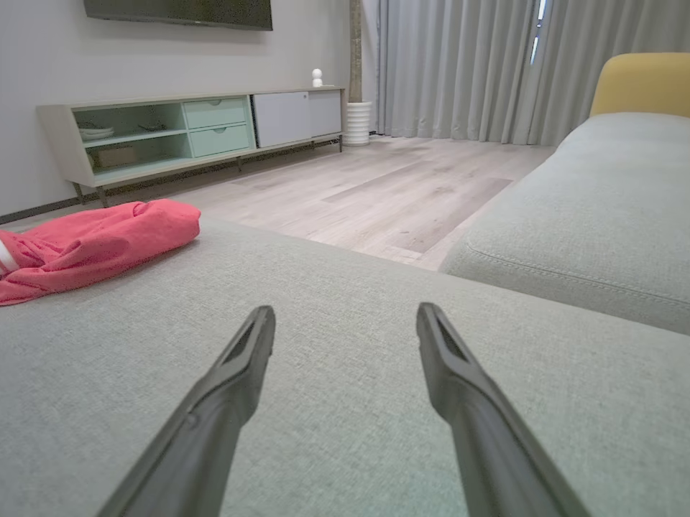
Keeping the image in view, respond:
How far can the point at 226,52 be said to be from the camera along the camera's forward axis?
2444 millimetres

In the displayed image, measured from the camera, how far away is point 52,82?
1.760 m

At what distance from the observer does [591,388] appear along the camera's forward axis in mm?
189

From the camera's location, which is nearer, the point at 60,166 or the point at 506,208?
the point at 506,208

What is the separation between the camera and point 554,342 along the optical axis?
227 millimetres

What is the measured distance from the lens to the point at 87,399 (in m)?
0.192

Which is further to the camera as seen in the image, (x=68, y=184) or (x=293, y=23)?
(x=293, y=23)

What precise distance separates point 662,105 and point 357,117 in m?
2.101

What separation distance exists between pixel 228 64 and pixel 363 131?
4.159 feet

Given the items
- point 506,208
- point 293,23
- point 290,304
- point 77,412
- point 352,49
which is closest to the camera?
point 77,412

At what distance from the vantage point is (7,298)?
29.7 cm

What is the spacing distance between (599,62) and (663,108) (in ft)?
3.369

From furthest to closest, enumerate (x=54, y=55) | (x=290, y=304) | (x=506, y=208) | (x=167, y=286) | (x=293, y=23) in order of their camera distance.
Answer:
1. (x=293, y=23)
2. (x=54, y=55)
3. (x=506, y=208)
4. (x=167, y=286)
5. (x=290, y=304)

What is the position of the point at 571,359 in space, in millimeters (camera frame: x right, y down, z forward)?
(139, 62, 212)

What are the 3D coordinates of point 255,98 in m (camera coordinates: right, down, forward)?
(-0.551, -0.985, 2.249)

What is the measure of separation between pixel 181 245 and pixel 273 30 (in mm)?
2853

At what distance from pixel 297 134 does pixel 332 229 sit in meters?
1.398

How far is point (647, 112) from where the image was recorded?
74.12 inches

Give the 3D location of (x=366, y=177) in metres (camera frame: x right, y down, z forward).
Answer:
(0.138, -0.512, 2.291)

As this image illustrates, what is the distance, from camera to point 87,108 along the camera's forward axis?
161.7cm

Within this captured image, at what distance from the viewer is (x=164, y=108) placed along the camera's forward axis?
2018 mm

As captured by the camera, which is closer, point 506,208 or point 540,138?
point 506,208

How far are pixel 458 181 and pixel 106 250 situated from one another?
2.061m
